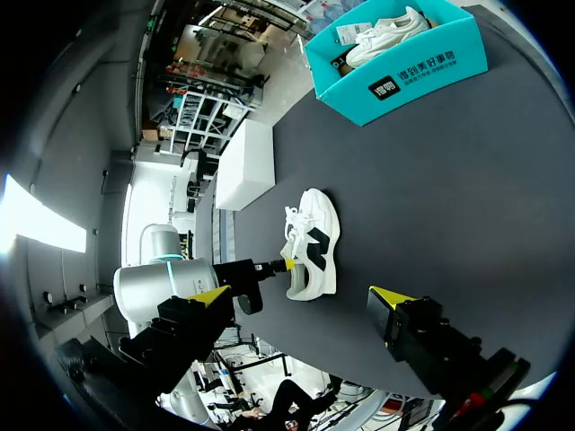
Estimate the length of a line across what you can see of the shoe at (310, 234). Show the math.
Physical size: about 28.1 cm
Edges: (306, 300), (314, 189)
Apparent size = sqrt((314 - 306)^2 + (300 - 189)^2) = 111 px
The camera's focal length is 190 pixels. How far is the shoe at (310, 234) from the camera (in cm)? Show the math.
Distance = focal length * physical size / apparent size = 190 * 28.1 / 111 = 48.1 cm
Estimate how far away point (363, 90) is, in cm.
30.2
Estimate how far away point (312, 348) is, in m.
0.51
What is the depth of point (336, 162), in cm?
49.3
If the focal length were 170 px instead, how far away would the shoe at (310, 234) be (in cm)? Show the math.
Distance = focal length * physical size / apparent size = 170 * 28.1 / 111 = 43.0 cm
